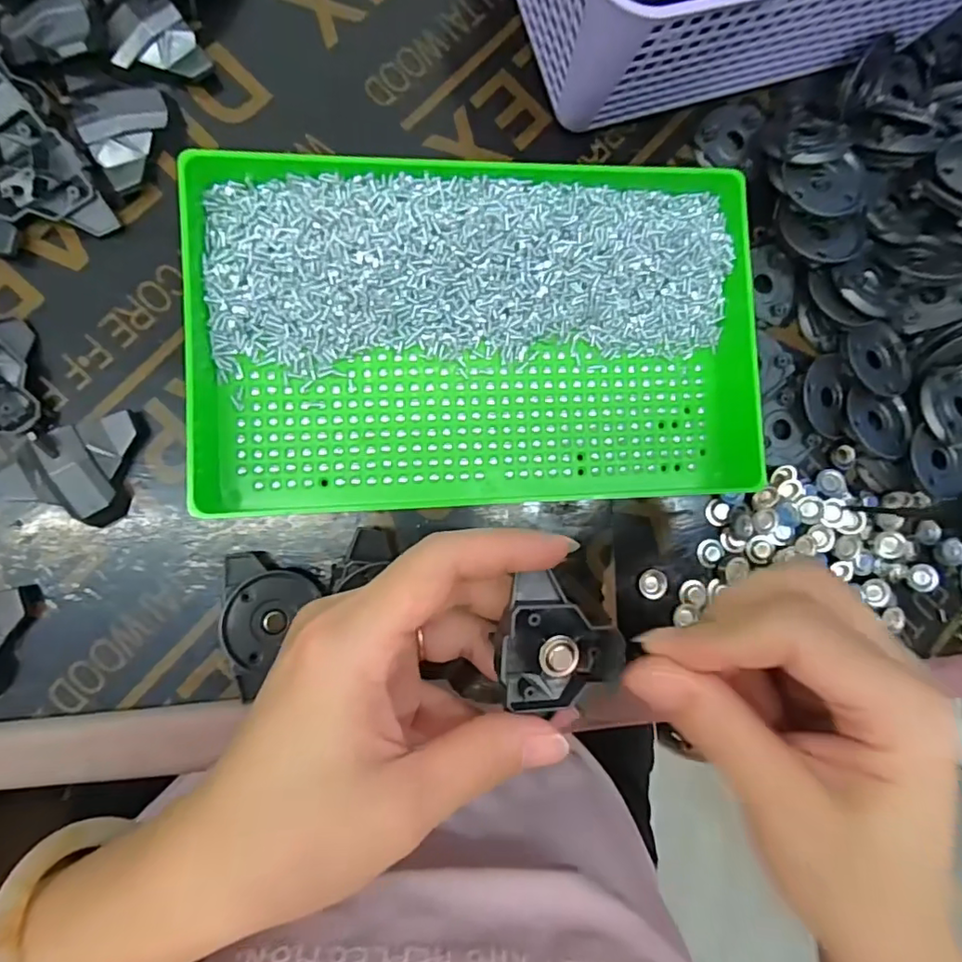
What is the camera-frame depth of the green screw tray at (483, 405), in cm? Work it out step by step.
Edge pixels: (184, 335), (753, 317)
True span across the view ≈ 26.1 cm
Span in the image = √((753 − 184)² + (335 − 317)²) = 569 px
Focal length ≈ 570 px
Depth = focal length × true span ÷ span in the image = 570 × 26.1 ÷ 569 = 26.1 cm
